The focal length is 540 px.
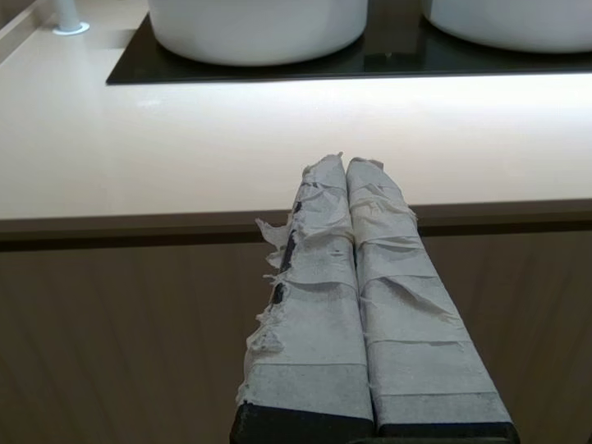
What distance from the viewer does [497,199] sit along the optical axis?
1.580ft

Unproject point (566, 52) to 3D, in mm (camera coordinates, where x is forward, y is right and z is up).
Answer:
(714, 363, 228)

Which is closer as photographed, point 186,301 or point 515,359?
point 186,301

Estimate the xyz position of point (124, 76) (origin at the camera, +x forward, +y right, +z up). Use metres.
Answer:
(0.699, -0.223, 0.189)

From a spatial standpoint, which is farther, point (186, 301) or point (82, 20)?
point (82, 20)

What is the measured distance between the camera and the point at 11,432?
666 millimetres

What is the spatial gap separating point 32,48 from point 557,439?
923mm

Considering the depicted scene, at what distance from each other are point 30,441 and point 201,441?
21.2cm

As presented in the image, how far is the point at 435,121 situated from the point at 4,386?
56.1 centimetres

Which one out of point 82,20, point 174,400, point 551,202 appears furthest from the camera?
point 82,20

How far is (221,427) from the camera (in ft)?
2.201

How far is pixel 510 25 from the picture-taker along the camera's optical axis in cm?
70.6

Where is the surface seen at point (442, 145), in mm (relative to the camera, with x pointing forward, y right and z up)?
(555, 151, 79)

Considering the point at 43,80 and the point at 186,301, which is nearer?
the point at 186,301

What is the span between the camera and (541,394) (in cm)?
66.6

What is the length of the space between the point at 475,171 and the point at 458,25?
33.7cm

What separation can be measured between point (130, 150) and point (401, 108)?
0.995ft

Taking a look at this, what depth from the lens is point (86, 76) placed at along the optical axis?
27.64 inches

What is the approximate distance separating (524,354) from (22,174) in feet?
1.859

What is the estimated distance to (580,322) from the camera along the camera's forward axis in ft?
1.908

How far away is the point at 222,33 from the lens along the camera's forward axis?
26.34 inches

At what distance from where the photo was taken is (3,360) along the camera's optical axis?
1.890ft

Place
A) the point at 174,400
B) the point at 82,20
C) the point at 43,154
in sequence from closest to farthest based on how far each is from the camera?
the point at 43,154 → the point at 174,400 → the point at 82,20
